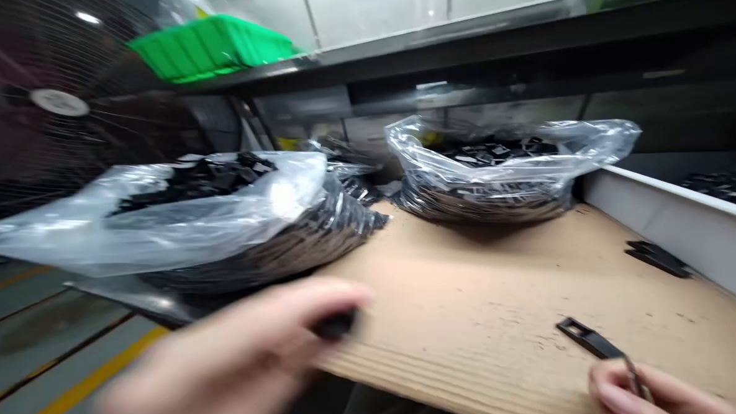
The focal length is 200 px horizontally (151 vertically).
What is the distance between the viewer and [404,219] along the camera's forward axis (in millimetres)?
425

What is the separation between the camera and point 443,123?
1.487 ft

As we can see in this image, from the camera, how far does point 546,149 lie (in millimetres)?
316

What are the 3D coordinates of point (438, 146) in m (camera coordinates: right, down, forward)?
(0.178, -0.203, 0.483)

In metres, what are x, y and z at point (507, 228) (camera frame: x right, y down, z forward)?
(0.260, 0.053, 0.345)

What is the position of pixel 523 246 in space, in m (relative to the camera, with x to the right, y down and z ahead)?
(0.245, 0.084, 0.292)

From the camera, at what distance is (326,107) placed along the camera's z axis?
0.59m

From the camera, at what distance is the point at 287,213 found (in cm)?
18.5

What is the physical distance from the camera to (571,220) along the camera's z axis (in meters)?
0.34

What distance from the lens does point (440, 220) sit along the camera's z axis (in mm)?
399

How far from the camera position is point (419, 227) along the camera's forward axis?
1.268 feet

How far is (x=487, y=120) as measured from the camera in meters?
0.42
